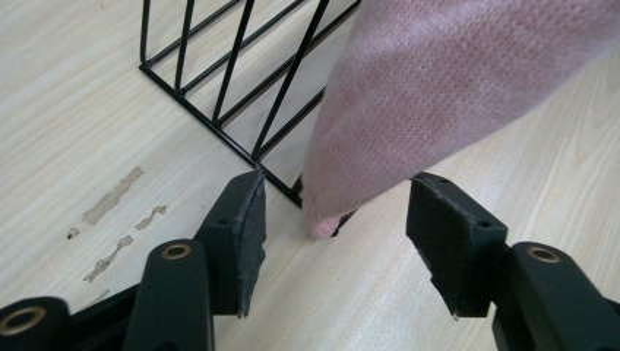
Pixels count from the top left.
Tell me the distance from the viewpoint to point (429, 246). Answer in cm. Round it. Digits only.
9
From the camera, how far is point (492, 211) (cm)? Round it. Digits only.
21
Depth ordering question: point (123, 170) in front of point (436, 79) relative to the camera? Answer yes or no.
no
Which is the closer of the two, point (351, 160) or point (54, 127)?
point (351, 160)
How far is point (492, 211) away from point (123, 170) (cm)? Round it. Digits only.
23
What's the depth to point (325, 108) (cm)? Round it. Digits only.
11
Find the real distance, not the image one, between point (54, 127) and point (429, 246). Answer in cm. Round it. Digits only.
21
